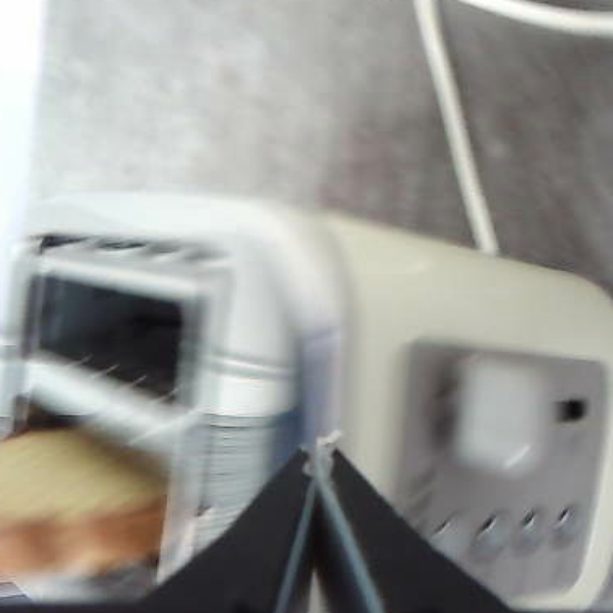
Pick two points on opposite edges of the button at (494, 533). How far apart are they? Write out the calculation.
Real size ≈ 1.7 cm
Endpoints: (476, 559), (508, 516)
Size in pixels = sqrt((508 - 476)^2 + (559 - 516)^2) = 54 px
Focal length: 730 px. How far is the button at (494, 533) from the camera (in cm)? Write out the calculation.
Depth = focal length * real size / size in pixels = 730 * 1.7 / 54 = 23.0 cm
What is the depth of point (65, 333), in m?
0.327
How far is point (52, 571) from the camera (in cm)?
22.1
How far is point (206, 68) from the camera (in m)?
0.591
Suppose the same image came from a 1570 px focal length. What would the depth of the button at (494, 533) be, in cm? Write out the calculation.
Depth = focal length * real size / size in pixels = 1570 * 1.7 / 54 = 49.4 cm
